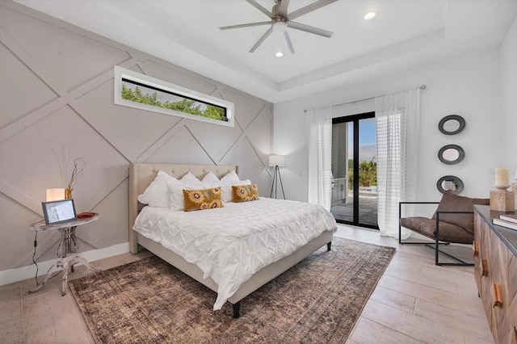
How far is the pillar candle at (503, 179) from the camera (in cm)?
192.1
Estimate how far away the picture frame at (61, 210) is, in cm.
219.5
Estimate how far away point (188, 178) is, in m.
3.518
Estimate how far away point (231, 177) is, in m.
4.109
